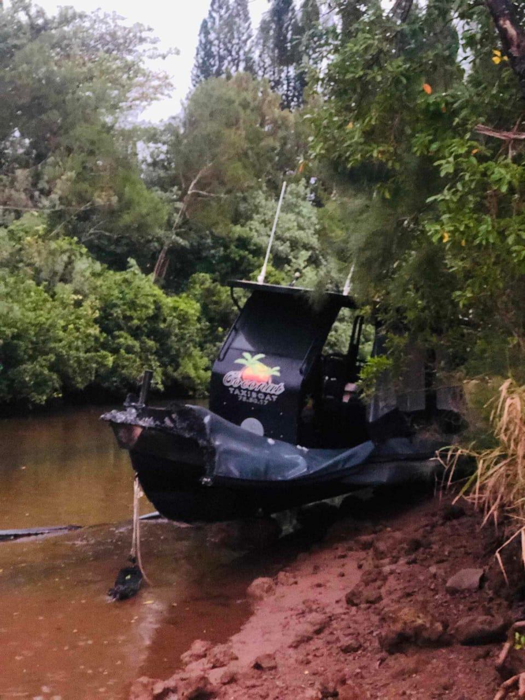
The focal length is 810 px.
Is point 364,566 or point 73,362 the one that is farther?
point 73,362

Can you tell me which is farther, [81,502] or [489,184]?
[81,502]

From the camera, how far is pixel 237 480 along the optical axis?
6215 millimetres

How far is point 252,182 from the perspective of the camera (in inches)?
1051

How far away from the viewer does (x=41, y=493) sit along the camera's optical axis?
10266 mm

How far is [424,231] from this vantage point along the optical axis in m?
6.08

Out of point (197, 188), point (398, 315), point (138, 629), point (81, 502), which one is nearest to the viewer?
point (138, 629)

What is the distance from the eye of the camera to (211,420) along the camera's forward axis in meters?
6.13

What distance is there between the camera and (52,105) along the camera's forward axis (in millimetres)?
23109

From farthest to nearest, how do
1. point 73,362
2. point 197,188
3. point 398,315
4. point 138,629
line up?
point 197,188 → point 73,362 → point 398,315 → point 138,629

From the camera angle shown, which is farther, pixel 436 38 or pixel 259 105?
pixel 259 105

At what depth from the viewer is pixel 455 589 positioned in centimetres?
489

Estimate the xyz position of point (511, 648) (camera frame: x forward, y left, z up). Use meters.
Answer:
(3.81, -1.16, -1.39)

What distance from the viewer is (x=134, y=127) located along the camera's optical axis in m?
25.5

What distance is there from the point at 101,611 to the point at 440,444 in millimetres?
3248

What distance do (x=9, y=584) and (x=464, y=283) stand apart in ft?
13.7

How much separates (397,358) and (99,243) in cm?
1867

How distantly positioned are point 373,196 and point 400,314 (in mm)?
1229

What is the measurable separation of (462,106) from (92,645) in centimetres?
417

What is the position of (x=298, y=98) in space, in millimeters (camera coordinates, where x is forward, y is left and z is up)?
(30656, -1348, 9454)

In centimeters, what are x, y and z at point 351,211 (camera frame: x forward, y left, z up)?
(709, -77, 120)

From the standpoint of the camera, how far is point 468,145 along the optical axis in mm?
4660

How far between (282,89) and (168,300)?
12.3 metres
